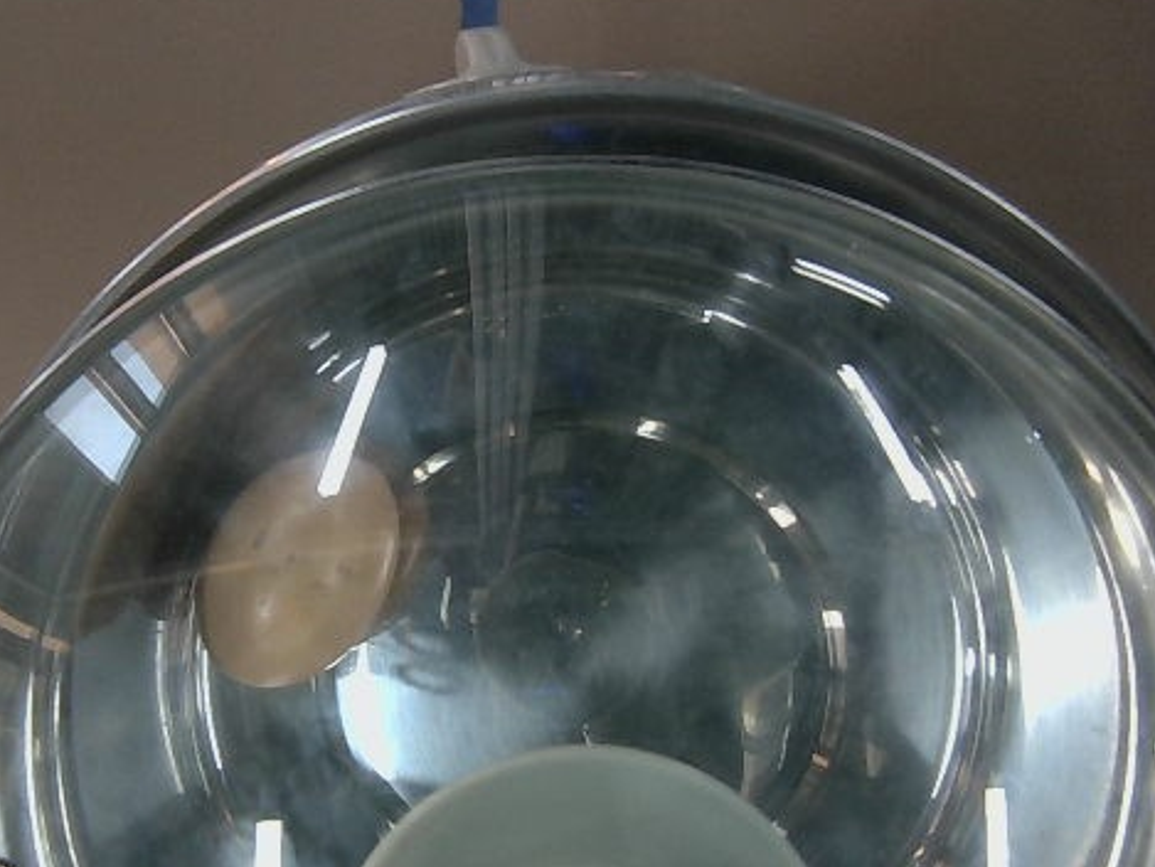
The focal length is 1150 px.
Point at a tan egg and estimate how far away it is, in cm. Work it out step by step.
Pixel: (299, 567)
Endpoints: (256, 685), (325, 497)
Apparent span = √((325 − 256)² + (685 − 497)²) = 200 px
Physical span ≈ 4.6 cm
Distance from the camera = focal length × physical span / apparent span = 1150 × 4.6 / 200 = 26.4 cm
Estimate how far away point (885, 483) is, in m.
0.25
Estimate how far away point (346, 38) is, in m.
0.32
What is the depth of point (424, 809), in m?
0.17
